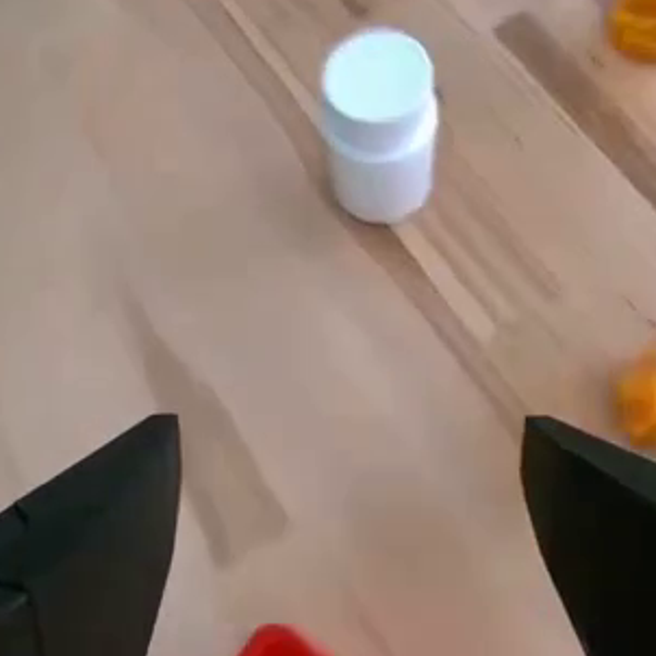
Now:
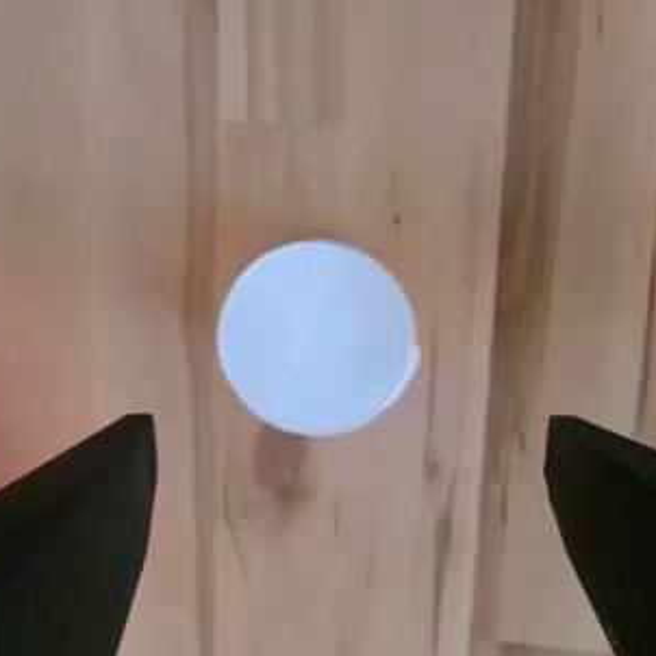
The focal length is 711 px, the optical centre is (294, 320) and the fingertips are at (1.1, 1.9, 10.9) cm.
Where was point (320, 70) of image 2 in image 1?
[523, 266]
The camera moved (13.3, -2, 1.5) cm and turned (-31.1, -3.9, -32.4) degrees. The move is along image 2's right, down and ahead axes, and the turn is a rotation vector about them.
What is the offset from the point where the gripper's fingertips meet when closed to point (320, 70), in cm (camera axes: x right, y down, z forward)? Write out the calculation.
Match in image 1: (523, 266)
Lens distortion: small
Without the rotation = (523, 266) rotated by (31.1, 3.9, 32.4) degrees = (728, 22)
Parallax in x = 728 - 320 = 408 px
Pixels from centre = 728 - 294 = 434 px
Depth = (focal length * move right - pixels from centre * move ahead) / parallax = (711 * 13.3 - 434 * 1.5) / 408 = (9456.3 - 651) / 408 = 8805.3 / 408 = 21.6 cm
Right of the camera = (x - centre x) * depth / focal length = (320 - 294) * 21.6 / 711 = 0.8 cm
Down from the camera = (y - centre y) * depth / focal length = (70 - 320) * 21.6 / 711 = -7.6 cm
Offset = (right, down, depth) - fingertips = (0.8, -7.6, 21.6) - (1.1, 1.9, 10.9) = (-0.3, -9.5, 10.7) cm
If I closed now, would that point be between the fingertips? no
